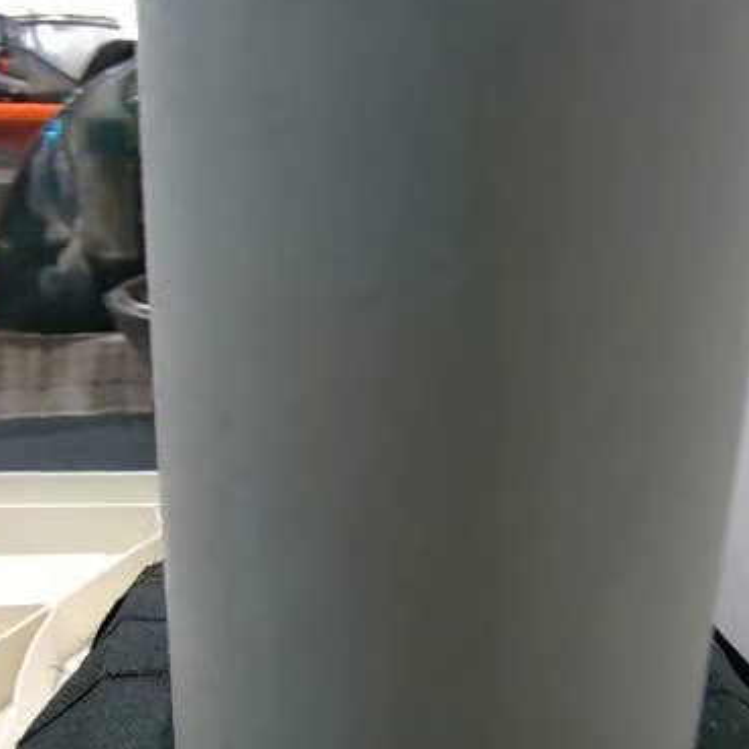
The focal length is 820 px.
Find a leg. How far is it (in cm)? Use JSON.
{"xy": [441, 453], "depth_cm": 5.0}
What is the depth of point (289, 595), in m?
0.055
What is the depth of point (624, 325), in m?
0.049
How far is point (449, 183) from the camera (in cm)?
4.6
